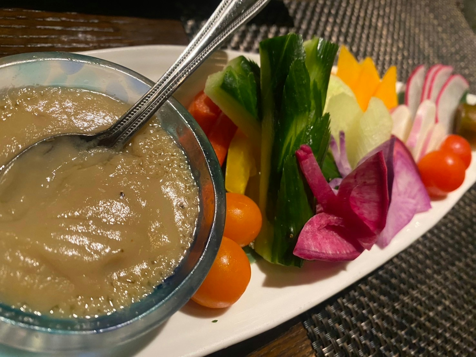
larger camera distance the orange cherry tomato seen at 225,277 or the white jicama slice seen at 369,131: white jicama slice
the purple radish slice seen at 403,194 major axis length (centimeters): 5.2
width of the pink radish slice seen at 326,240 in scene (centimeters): 2.0
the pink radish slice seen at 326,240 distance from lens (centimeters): 21.0
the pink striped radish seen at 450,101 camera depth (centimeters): 29.8
